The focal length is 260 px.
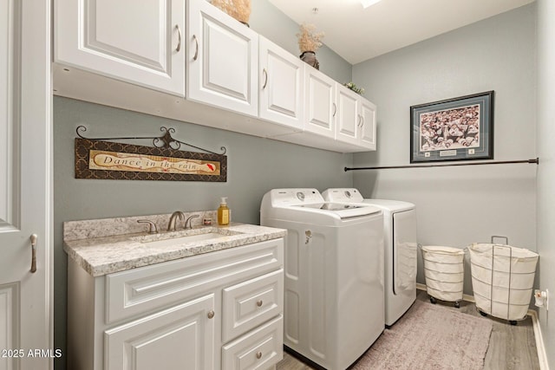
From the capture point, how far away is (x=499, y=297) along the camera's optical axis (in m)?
2.17

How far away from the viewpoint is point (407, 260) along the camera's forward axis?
7.61 feet

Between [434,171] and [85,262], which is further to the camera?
[434,171]

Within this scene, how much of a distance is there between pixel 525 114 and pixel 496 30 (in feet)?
2.85

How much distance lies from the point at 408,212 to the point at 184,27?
7.40ft

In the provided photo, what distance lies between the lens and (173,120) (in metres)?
1.62

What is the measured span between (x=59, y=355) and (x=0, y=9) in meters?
1.40

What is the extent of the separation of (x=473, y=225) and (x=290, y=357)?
7.19ft

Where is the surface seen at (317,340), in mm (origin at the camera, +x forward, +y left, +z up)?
(1657, -260, -1005)

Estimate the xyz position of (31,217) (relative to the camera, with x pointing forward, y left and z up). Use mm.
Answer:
(793, 757, -101)

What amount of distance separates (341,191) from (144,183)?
1.86 m

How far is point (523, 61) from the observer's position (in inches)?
92.3

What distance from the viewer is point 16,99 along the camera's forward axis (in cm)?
77

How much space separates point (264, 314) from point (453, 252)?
2.12m

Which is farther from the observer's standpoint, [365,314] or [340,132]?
[340,132]

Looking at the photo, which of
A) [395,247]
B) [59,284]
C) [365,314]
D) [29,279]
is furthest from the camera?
[395,247]

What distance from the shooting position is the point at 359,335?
172 cm

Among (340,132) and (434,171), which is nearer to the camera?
(340,132)

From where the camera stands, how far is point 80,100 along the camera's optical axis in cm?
126

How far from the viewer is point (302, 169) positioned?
102 inches

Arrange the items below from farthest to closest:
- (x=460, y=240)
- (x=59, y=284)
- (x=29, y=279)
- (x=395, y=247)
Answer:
(x=460, y=240) > (x=395, y=247) > (x=59, y=284) > (x=29, y=279)

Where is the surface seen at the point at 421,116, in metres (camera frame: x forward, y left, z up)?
(2.89, -1.61, 0.77)

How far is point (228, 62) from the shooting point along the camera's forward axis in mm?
1411
